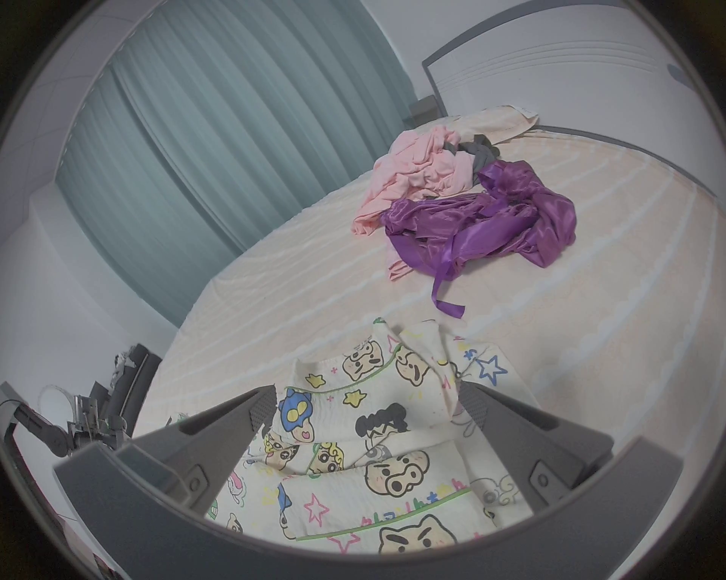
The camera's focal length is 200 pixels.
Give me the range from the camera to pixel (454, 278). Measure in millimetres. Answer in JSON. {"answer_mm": 232}
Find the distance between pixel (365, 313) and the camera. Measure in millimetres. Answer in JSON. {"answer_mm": 267}
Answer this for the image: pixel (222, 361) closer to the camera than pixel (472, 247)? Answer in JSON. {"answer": false}
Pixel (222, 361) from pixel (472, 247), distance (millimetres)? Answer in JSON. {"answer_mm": 518}
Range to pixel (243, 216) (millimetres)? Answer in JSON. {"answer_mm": 1300}
